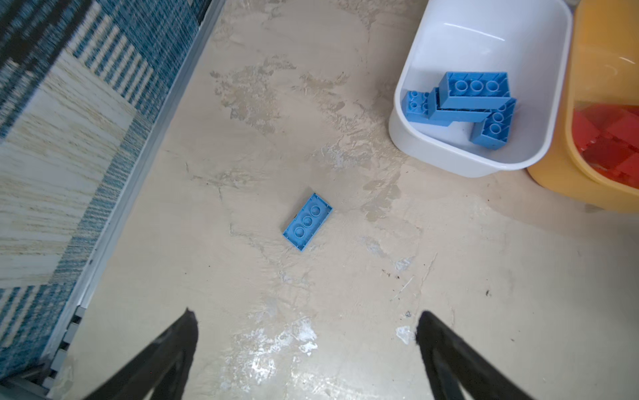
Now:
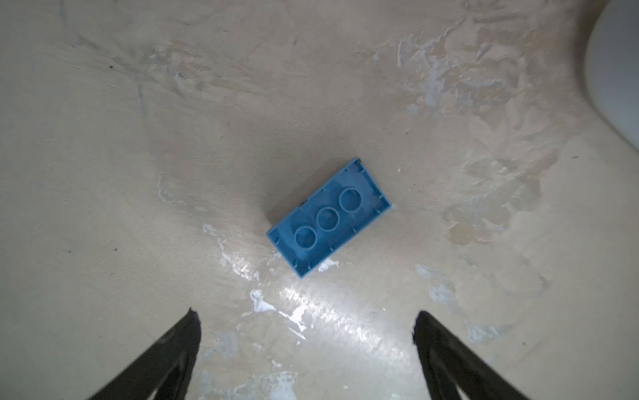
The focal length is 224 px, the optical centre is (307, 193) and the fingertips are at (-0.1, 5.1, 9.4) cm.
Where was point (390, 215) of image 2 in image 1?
[337, 216]
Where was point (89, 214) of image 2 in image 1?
[195, 251]
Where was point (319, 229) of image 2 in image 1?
[305, 227]
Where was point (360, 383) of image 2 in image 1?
[347, 312]
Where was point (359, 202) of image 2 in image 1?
[319, 210]
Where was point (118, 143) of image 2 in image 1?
[210, 214]
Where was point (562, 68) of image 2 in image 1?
[387, 142]
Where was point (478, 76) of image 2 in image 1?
[355, 152]
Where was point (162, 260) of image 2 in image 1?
[232, 266]
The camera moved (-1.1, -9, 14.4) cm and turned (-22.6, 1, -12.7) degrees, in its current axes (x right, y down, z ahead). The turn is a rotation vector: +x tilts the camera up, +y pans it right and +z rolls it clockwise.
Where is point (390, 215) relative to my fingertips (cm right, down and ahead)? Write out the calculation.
Same point in image 1: (337, 216)
Lens distortion: small
With the camera's turn undone = (337, 216) rotated by (22.6, -1, 12.7) degrees = (338, 132)
Shift in y = 132 - 215 = -83 px
Pixels from centre = 132 - 193 = -61 px
Depth = (focal length · move down - pixels from centre · move ahead) / shift = (224 · (-9) - (-61) · 14.4) / (-83) = (-2016 - (-878.4)) / (-83) = -1137.6 / (-83) = 13.7 cm
Right of the camera = (x - centre x) · depth / focal length = (390 - 307) · 13.7 / 224 = 5.1 cm
Down from the camera = (y - centre y) · depth / focal length = (215 - 193) · 13.7 / 224 = 1.3 cm
Offset = (right, down, depth) - fingertips = (5.1, 1.3, 13.7) - (-0.1, 5.1, 9.4) = (5.2, -3.8, 4.3) cm
Between the fingers? no
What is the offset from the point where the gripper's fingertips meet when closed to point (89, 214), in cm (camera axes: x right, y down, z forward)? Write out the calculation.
Same point in image 1: (195, 251)
Lens distortion: small
With the camera's turn undone = (195, 251) rotated by (22.6, -1, 12.7) degrees = (190, 135)
Shift in x = 190 - 89 = 101 px
Pixels from centre = 190 - 307 = -117 px
Depth = (focal length · move right - pixels from centre · move ahead) / shift = (224 · (-1.1) - (-117) · 14.4) / 101 = (-246.4 - (-1684.8)) / 101 = 1438.4 / 101 = 14.2 cm
Right of the camera = (x - centre x) · depth / focal length = (89 - 307) · 14.2 / 224 = -13.8 cm
Down from the camera = (y - centre y) · depth / focal length = (214 - 193) · 14.2 / 224 = 1.3 cm
Offset = (right, down, depth) - fingertips = (-13.8, 1.3, 14.2) - (-0.1, 5.1, 9.4) = (-13.7, -3.8, 4.8) cm
Between the fingers? no
